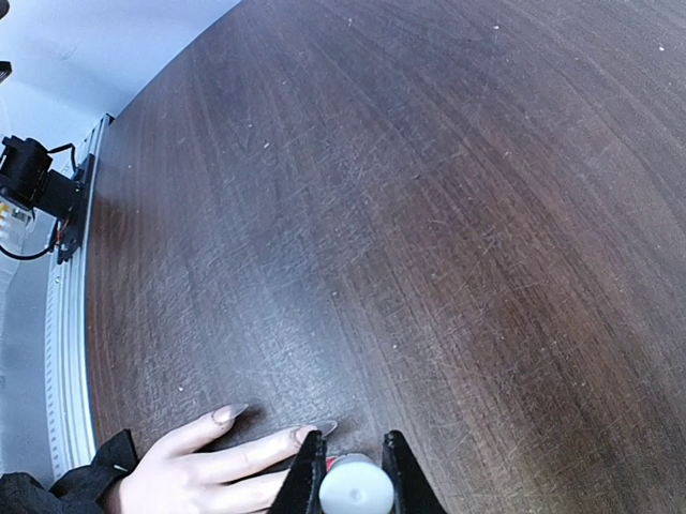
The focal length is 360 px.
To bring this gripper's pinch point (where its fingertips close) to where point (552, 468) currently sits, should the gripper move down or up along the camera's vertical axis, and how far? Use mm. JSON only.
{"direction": "down", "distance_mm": 39}

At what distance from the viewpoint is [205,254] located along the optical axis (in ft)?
0.866

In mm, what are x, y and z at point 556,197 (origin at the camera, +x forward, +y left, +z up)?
(163, -106, 29)

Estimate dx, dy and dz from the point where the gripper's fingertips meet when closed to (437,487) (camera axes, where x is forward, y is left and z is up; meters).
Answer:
(0.049, -0.040, -0.053)

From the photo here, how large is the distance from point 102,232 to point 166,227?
15.1 cm

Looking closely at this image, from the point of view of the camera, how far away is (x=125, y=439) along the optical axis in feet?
0.774

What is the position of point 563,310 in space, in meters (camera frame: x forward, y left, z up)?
(0.145, -0.098, -0.025)

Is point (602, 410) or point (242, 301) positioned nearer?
point (602, 410)

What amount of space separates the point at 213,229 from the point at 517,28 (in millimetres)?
276

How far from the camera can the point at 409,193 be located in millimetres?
203

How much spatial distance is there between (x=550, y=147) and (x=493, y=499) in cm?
18.1

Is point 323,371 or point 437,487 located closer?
point 437,487

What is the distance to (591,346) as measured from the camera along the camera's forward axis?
0.439 ft

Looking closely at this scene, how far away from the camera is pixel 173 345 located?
0.247m

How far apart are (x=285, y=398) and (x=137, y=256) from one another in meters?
0.222

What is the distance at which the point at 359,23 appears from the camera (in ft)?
0.949

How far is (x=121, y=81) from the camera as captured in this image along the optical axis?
50.6 cm

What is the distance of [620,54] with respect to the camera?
0.168 m

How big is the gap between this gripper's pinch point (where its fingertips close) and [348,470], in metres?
0.028

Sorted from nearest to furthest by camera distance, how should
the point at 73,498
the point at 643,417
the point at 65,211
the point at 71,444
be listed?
the point at 643,417 → the point at 73,498 → the point at 71,444 → the point at 65,211

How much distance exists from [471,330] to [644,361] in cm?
8.6

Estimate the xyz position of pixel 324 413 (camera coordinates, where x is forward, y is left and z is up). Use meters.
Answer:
(0.179, 0.013, -0.084)

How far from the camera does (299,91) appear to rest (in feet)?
0.933

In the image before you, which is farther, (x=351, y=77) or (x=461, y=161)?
(x=351, y=77)

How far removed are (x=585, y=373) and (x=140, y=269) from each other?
13.60 inches

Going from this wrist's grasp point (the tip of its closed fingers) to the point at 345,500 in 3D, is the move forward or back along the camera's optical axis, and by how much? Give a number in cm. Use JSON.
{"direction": "back", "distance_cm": 3.2}

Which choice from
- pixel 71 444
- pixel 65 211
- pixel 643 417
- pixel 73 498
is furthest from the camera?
pixel 65 211
